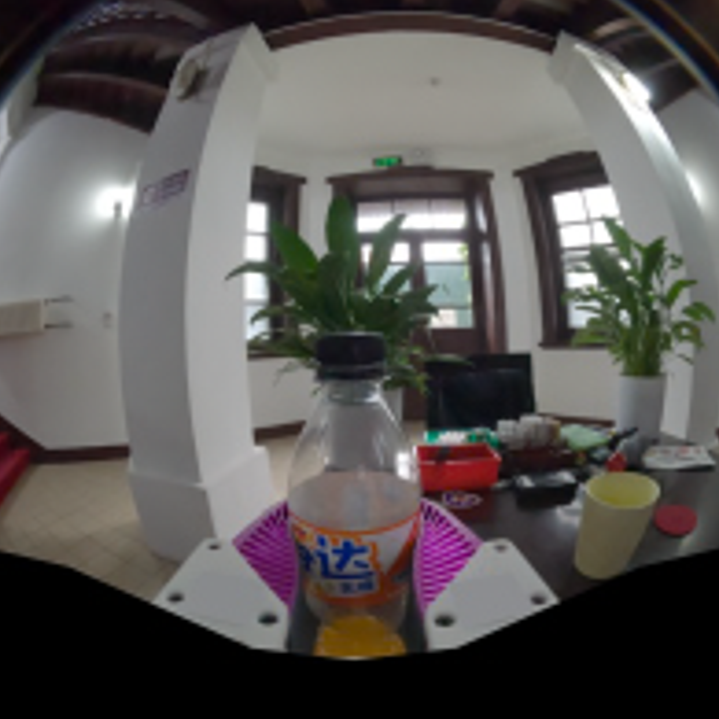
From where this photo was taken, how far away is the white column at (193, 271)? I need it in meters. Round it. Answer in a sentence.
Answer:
The white column at (193, 271) is at a depth of 1.09 m.
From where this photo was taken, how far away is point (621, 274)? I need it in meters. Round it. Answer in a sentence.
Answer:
Point (621, 274) is at a depth of 0.55 m.
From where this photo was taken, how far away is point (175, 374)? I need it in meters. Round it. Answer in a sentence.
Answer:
Point (175, 374) is at a depth of 1.08 m.
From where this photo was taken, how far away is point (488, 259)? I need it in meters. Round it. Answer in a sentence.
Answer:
Point (488, 259) is at a depth of 3.34 m.
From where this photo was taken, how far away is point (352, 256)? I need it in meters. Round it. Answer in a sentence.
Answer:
Point (352, 256) is at a depth of 0.62 m.
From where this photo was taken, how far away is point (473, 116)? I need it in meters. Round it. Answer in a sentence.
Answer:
Point (473, 116) is at a depth of 2.44 m.
